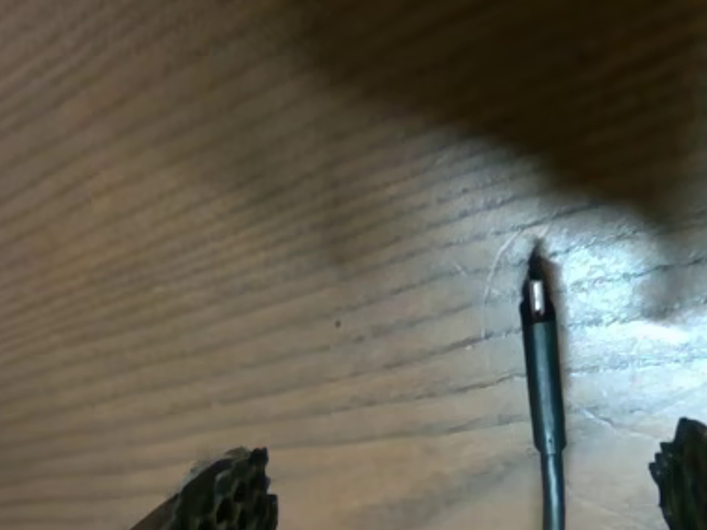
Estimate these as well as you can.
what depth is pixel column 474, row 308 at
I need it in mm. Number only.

119

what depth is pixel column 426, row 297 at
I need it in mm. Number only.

122

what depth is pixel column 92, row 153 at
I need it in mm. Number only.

135

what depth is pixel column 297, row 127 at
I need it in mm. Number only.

115

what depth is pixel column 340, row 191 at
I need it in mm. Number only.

118

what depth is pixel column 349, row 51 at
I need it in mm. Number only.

105

